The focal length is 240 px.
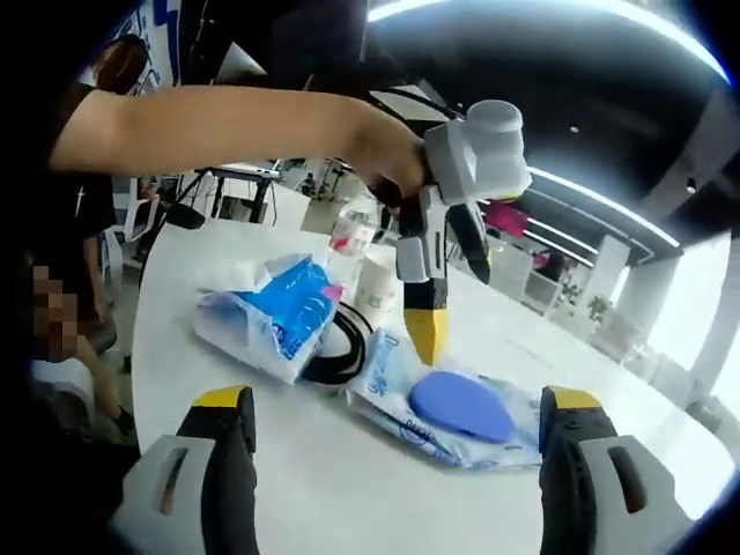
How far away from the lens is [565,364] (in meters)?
0.466

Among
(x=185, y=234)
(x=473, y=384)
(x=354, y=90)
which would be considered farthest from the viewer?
(x=354, y=90)

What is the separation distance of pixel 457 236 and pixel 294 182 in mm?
2624

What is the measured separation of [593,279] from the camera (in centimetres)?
381.2

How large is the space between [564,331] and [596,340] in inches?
76.54

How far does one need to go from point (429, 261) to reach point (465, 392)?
149 millimetres

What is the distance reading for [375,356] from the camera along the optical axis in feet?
0.685

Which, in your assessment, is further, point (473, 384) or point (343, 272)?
point (343, 272)

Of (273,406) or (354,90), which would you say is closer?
(273,406)

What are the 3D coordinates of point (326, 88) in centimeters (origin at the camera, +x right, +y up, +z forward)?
(-119.9, 342.8, 324.0)

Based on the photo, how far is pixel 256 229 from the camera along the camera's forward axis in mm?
523

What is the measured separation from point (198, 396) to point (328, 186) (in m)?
5.315

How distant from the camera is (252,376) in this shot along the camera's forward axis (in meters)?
0.163

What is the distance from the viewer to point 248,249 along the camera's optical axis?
0.395 meters

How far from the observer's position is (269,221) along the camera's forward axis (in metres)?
1.853

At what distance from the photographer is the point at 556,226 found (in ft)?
13.652

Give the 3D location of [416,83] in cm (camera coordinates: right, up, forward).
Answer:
(28.8, 251.0, 236.5)
